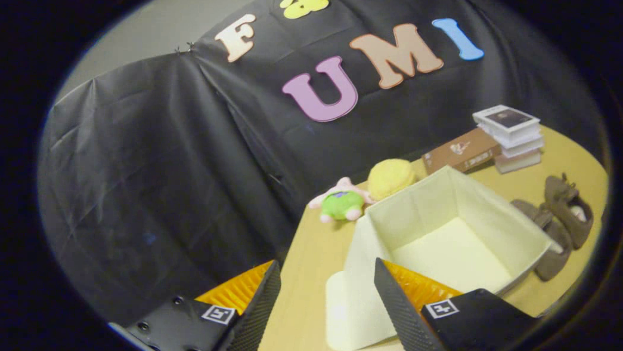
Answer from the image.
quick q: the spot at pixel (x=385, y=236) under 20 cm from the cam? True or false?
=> False.
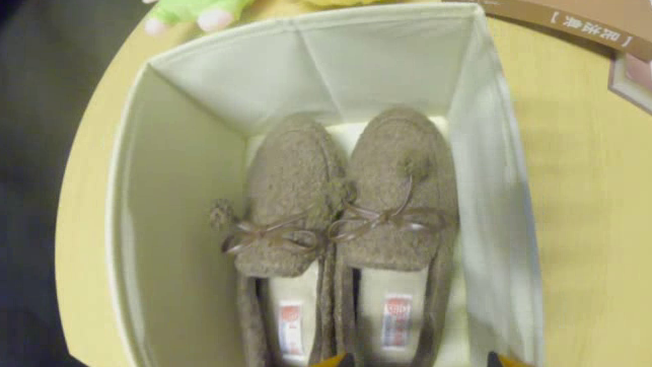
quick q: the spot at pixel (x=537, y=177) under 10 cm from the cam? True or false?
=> False.
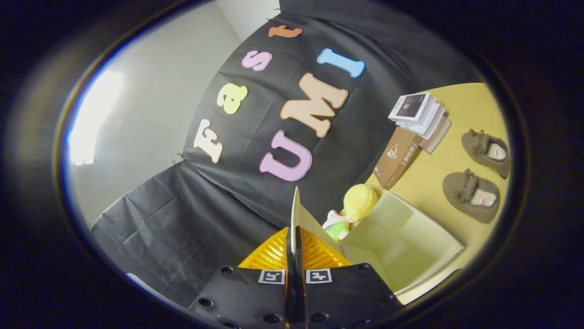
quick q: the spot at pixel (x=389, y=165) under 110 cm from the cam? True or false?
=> True.
